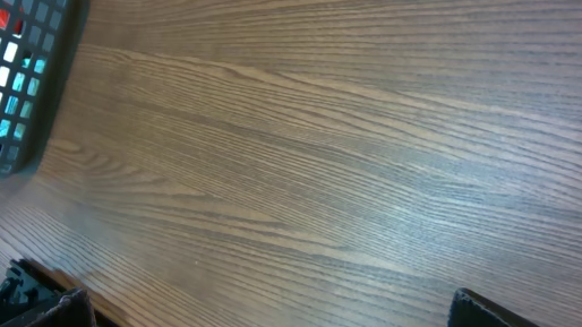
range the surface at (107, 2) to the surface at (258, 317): 54.2cm
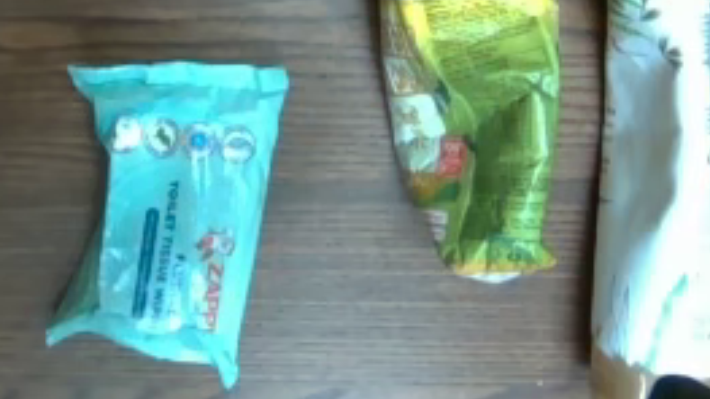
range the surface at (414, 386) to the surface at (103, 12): 20.6cm
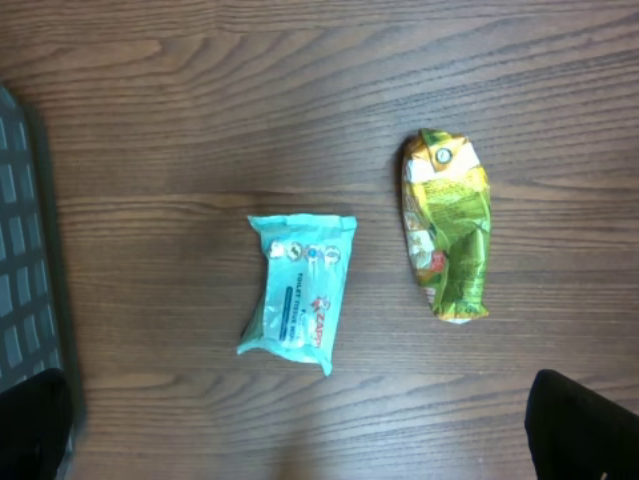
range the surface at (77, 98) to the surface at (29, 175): 8.0cm
